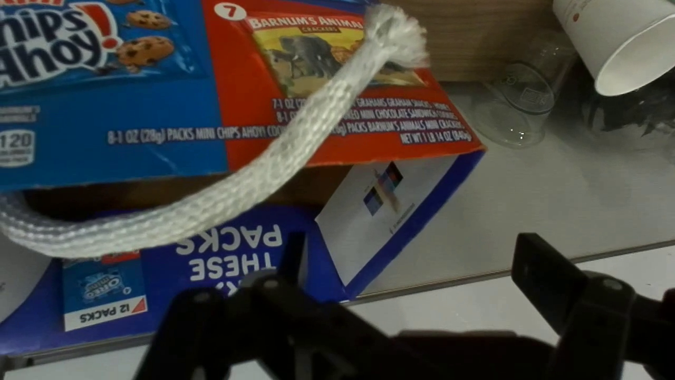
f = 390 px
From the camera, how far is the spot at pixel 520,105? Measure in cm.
45.8cm.
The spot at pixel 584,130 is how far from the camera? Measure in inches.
The camera is 21.2in from the spot at pixel 584,130.
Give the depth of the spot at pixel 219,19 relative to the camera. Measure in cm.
16.8cm.
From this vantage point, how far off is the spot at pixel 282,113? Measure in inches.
That's 5.8in.
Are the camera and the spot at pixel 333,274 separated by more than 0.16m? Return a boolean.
true
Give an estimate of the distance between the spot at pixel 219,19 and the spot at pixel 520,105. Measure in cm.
About 39.5cm apart.
